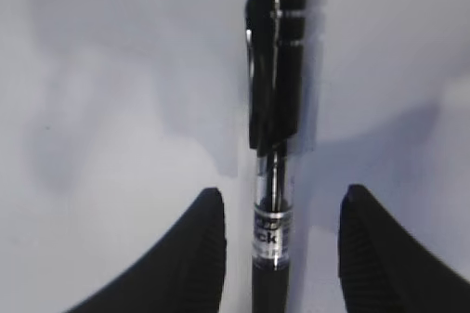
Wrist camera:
Question: Determine whether the gripper is lined up with the black pen located at (278, 84) to a tolerance of 1.5 centimetres. Reply YES or NO.
Answer: NO

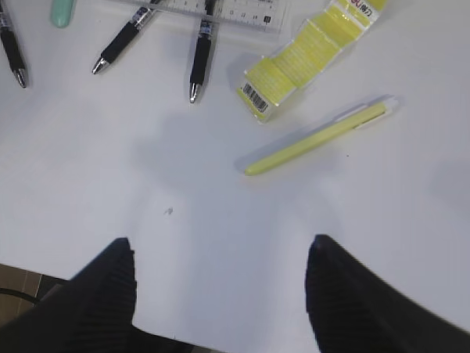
Question: Determine whether the gripper is lined up with the slim yellow stick located at (321, 138) to a tolerance of 4.3 centimetres. Reply YES or NO.
Answer: NO

